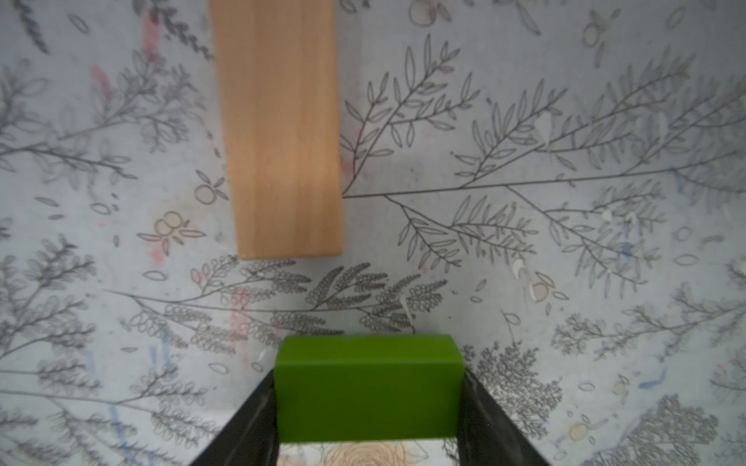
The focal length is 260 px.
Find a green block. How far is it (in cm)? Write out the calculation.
Pixel: (377, 387)
Edge pixels: (274, 389), (461, 387)
Apparent size = sqrt((461 - 274)**2 + (389 - 387)**2) = 187 px
Actual size ~ 6.0 cm
Distance from the camera = focal length * actual size / apparent size = 260 * 6.0 / 187 = 8.3 cm
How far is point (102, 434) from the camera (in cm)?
9.4
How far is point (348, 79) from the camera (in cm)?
8.0
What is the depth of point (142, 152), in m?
0.08
